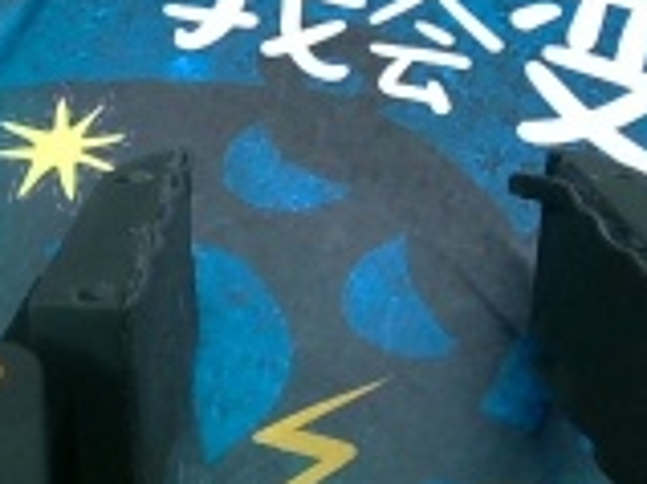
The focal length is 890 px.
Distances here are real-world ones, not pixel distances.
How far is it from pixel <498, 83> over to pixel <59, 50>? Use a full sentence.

Measured point to point, pixel <498, 83> and pixel <59, 50> are 65mm apart.

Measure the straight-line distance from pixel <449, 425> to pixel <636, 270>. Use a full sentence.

A string stretched from pixel <449, 425> to pixel <636, 270> would measure 38mm.

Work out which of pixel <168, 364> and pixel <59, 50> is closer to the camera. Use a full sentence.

Between pixel <168, 364> and pixel <59, 50>, the one that comes first in depth is pixel <168, 364>.

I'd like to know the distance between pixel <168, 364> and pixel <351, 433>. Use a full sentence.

The segment joining pixel <168, 364> and pixel <351, 433> has a length of 31mm.

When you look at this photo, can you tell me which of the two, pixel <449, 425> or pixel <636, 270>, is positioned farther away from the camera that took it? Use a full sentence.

Measured from the camera, the farther of pixel <449, 425> and pixel <636, 270> is pixel <449, 425>.

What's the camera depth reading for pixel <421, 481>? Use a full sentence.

The image puts pixel <421, 481> at a depth of 102mm.

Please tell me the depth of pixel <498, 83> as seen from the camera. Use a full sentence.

The depth of pixel <498, 83> is 128mm.

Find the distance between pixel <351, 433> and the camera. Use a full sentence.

The z-distance from the camera to pixel <351, 433> is 105mm.

